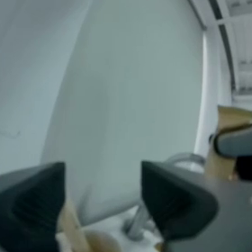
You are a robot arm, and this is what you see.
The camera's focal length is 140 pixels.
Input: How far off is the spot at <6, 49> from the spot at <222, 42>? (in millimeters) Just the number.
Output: 2711
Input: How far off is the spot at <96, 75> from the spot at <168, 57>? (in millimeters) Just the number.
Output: 555
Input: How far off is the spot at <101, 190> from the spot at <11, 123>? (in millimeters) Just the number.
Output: 424
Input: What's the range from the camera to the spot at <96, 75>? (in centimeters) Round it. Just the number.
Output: 39
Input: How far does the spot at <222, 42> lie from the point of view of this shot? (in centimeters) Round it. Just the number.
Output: 177
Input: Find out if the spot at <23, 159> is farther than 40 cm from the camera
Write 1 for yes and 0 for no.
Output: 0
